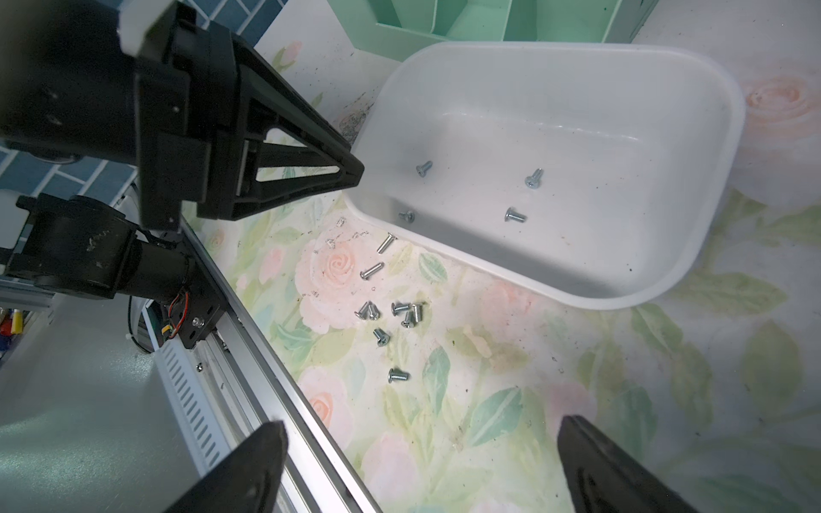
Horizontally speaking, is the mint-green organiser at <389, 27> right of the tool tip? no
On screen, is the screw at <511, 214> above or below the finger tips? above
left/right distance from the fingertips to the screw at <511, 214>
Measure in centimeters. right: 8.3 centimeters
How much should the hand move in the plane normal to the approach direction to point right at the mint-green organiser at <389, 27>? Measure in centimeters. left: 3.0 centimeters / up: 16.5 centimeters
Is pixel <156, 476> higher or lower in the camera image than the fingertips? lower
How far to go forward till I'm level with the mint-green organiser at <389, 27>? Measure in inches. 13.2 inches
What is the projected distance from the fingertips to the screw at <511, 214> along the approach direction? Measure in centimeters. 17.9 centimeters
